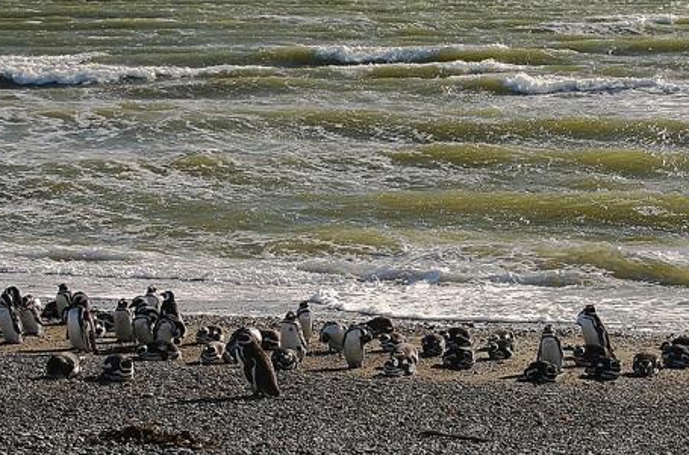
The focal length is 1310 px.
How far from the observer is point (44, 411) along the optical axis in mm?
11130

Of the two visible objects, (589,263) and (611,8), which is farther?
(611,8)

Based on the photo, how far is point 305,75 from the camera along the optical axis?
39613 mm

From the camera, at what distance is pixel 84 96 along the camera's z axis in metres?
36.2

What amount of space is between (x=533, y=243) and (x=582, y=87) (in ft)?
63.3

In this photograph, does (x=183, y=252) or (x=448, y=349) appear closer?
(x=448, y=349)

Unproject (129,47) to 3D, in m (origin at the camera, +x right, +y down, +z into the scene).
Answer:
(-7.82, -6.54, 48.07)

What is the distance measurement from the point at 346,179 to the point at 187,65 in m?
19.7

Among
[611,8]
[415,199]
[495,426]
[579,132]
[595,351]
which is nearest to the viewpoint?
[495,426]

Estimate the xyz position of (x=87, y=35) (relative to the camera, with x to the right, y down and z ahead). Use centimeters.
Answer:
(-1039, -774, 5335)

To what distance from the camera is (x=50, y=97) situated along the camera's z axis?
117 feet

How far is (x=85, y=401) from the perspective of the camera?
11.5 m

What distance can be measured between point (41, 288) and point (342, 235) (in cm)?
457

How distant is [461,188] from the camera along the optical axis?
23081 mm

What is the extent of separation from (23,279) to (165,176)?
6867 mm

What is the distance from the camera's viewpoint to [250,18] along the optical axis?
61.3 metres

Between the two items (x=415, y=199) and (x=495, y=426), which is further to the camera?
(x=415, y=199)

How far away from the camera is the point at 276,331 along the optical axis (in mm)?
14010

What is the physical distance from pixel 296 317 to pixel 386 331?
97cm

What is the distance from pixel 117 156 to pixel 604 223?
33.2 feet

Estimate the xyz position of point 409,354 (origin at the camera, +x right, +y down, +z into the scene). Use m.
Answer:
(0.64, 1.24, 12.87)

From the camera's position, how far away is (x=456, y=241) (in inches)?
749

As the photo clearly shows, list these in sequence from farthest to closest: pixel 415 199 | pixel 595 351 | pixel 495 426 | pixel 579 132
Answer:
1. pixel 579 132
2. pixel 415 199
3. pixel 595 351
4. pixel 495 426
